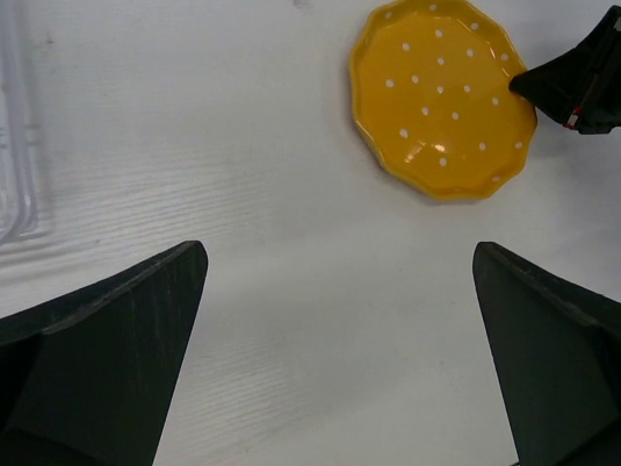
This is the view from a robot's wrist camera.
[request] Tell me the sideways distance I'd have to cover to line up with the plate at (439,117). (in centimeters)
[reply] right 8.0 centimeters
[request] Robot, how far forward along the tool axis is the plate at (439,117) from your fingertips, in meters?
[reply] 0.237 meters
